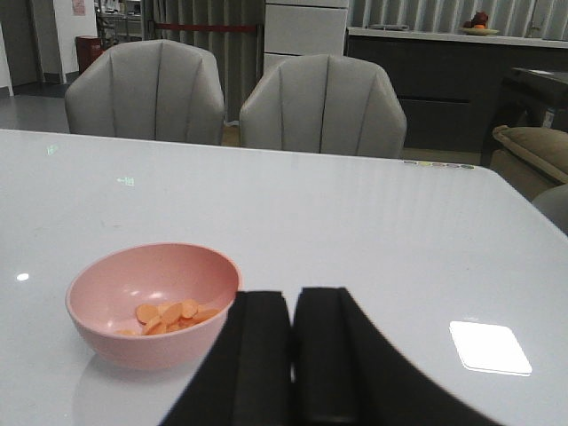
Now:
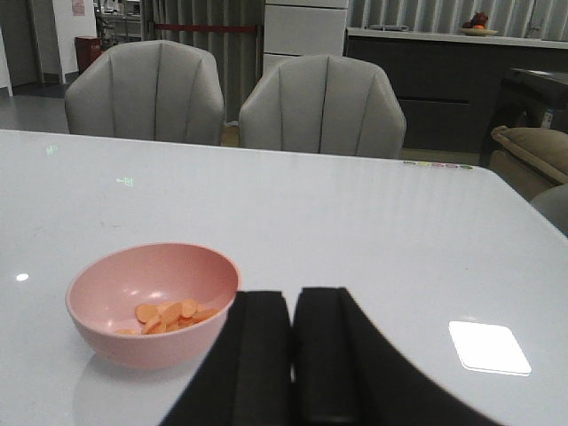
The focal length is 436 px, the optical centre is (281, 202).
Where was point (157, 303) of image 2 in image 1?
[157, 304]
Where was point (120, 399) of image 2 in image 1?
[120, 401]
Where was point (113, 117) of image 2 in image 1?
[113, 117]
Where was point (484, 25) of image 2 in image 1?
[484, 24]
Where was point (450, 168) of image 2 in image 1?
[451, 167]
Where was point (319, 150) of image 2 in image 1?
[319, 150]
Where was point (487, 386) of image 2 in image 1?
[489, 387]
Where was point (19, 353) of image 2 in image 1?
[18, 354]
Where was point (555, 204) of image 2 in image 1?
[555, 204]
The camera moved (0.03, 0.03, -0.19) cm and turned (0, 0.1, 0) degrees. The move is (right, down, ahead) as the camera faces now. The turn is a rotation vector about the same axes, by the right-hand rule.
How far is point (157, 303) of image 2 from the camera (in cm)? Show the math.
Match in image 1: (157, 304)
Lens distortion: small
With the camera's turn undone = (157, 304) rotated by (0, -0.1, 0) degrees = (156, 304)
Disparity in x = 156 - 157 = -1 px, too small to triangulate
Estimated depth ≈ 40.6 cm
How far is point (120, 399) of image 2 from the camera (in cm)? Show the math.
Match in image 1: (120, 401)
Lens distortion: small
With the camera's turn undone = (120, 401) rotated by (0, -0.1, 0) degrees = (119, 401)
Disparity in y = 401 - 399 = 2 px, too small to triangulate
Estimated depth ≈ 31.9 cm
